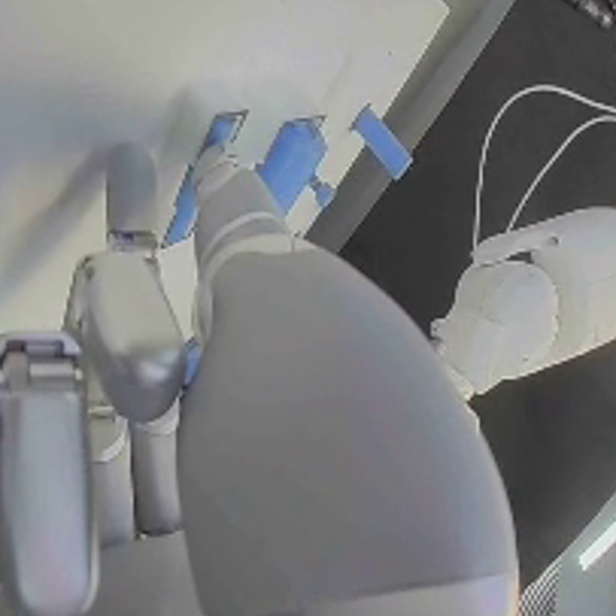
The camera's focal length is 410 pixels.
Is it the case that the spot at pixel (535, 280) lies farther from the camera than the spot at pixel (335, 89)? Reply YES or NO.

YES

Report the depth value at the spot at pixel (541, 113). A rough figure will do. Write numbers in words.

sixty-five centimetres

From this vantage point, how far off is the spot at pixel (496, 98)? A rough figure will do. Write numbers in words.

sixty-five centimetres

how far away is the spot at pixel (535, 280) from the spot at pixel (335, 89)
A rough figure will do. Write numbers in words.

twenty-six centimetres

Need the farther of the spot at pixel (532, 338) and the spot at pixel (544, 408) from the camera.

the spot at pixel (544, 408)

